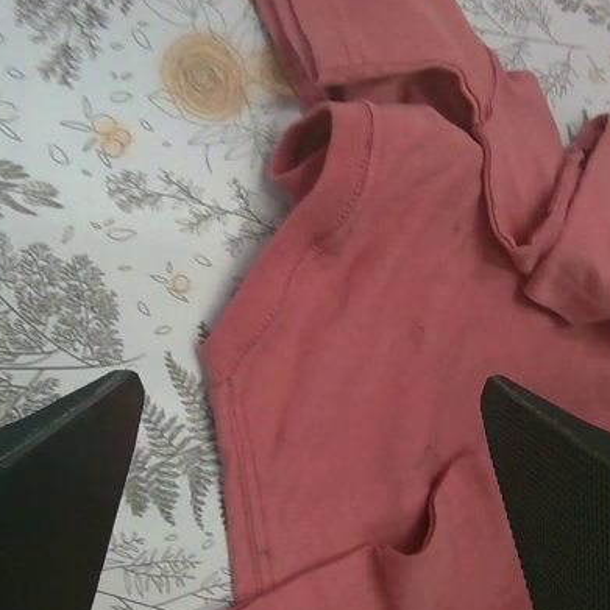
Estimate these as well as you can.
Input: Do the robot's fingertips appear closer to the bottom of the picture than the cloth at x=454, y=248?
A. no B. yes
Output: B. yes
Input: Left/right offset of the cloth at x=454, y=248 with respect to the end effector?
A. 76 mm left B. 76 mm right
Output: B. 76 mm right
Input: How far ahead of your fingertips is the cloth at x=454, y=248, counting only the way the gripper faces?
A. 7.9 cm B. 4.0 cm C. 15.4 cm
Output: C. 15.4 cm
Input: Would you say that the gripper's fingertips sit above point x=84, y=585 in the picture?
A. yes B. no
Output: A. yes
